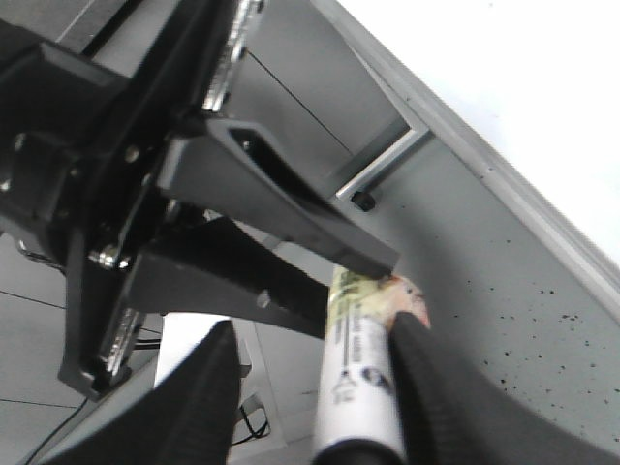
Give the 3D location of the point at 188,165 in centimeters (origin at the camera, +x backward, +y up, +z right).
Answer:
(-13.5, 1.6, -3.6)

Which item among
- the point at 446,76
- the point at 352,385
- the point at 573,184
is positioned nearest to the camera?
the point at 352,385

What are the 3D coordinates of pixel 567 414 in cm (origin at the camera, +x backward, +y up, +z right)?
(-92.3, -36.9, 48.8)

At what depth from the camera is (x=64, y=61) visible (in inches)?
5.52

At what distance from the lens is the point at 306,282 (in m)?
0.17

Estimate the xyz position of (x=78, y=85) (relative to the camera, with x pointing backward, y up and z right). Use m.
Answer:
(-0.139, 0.040, -0.068)

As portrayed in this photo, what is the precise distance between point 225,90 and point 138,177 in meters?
0.04

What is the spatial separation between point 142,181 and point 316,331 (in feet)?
0.24

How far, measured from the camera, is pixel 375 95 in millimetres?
1213

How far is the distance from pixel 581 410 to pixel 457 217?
496 mm

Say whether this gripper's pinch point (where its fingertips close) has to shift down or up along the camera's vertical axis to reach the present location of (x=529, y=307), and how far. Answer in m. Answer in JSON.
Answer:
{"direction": "down", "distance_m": 0.152}

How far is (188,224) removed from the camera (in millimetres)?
162

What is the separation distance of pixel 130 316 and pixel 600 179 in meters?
0.20

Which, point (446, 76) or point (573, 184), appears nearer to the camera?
point (573, 184)

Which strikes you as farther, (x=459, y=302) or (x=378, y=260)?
(x=459, y=302)

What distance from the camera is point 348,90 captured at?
117.5 centimetres

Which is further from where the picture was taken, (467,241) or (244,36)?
(467,241)

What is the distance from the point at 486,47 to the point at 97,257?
213 millimetres

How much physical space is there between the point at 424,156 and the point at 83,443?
1.32 m

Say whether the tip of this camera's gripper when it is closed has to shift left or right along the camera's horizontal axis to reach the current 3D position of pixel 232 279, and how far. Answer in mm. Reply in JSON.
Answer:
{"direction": "left", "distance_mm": 27}

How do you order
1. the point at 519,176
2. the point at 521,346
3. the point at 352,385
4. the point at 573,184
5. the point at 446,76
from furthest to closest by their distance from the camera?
the point at 521,346
the point at 446,76
the point at 519,176
the point at 573,184
the point at 352,385

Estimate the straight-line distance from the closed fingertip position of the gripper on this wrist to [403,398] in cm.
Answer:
2.4

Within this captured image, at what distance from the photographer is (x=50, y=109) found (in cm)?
14.2

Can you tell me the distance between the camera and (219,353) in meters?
0.10

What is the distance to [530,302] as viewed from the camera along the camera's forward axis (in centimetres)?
103.7

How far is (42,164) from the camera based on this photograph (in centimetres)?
14.4

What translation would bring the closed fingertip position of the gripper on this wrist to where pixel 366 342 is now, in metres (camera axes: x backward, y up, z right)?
(0.002, 0.003, 0.012)
